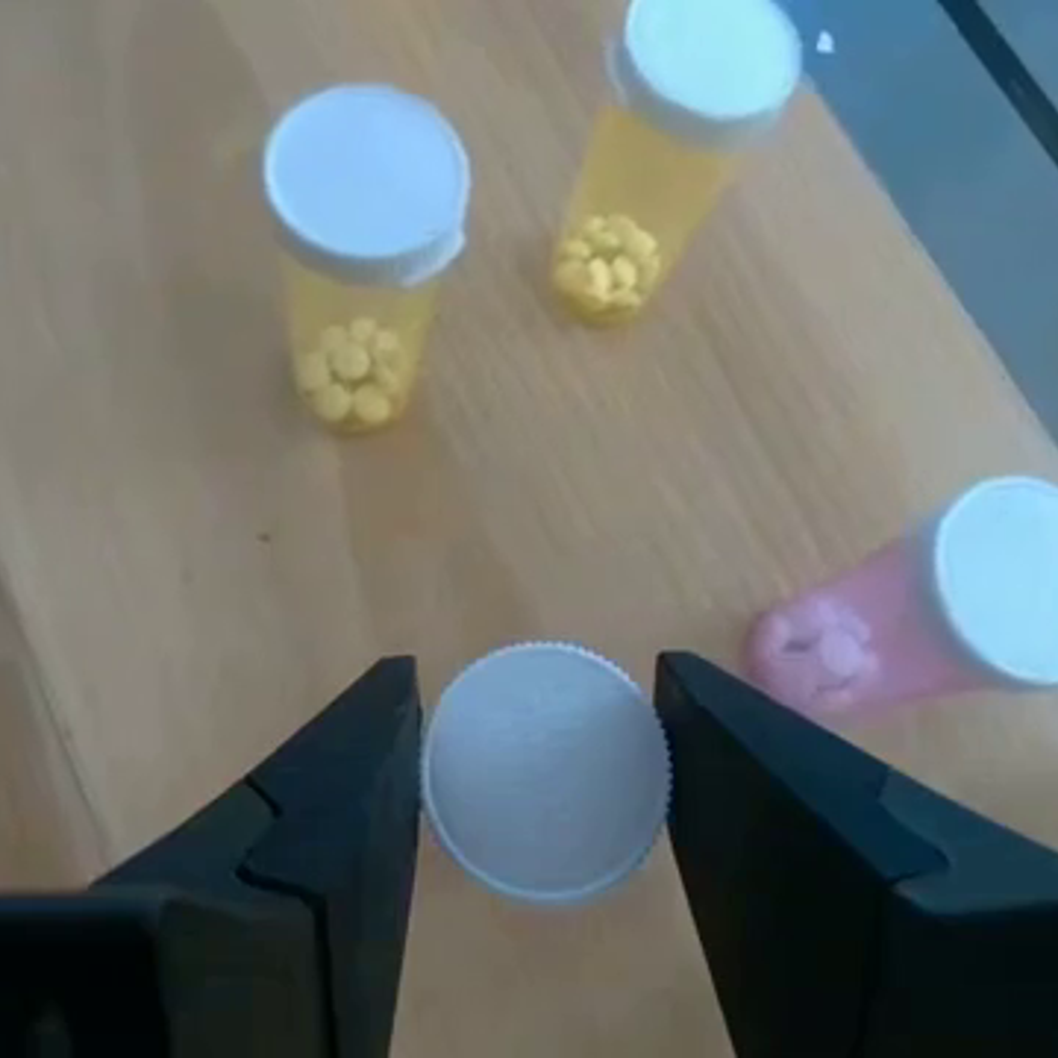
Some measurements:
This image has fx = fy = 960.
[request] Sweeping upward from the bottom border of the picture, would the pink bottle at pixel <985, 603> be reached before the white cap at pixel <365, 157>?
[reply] yes
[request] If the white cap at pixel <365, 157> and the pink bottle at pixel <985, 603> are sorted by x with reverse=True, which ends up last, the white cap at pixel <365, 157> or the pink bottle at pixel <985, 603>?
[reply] the white cap
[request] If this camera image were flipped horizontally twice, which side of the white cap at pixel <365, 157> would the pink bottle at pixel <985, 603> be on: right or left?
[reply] right
